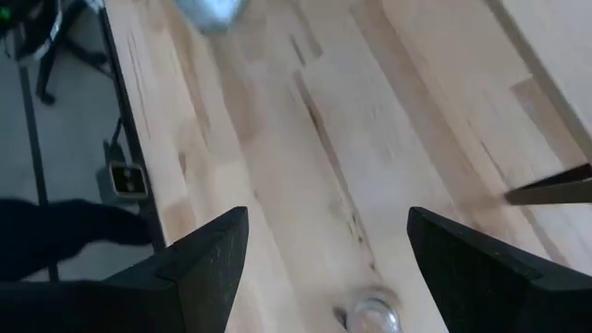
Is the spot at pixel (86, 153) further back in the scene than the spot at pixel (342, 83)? Yes
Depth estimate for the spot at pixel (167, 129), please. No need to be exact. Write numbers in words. Thirty-nine centimetres
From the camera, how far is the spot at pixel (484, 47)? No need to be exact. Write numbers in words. Twenty-eight centimetres
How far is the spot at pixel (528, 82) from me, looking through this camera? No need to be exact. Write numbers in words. Twenty-six centimetres
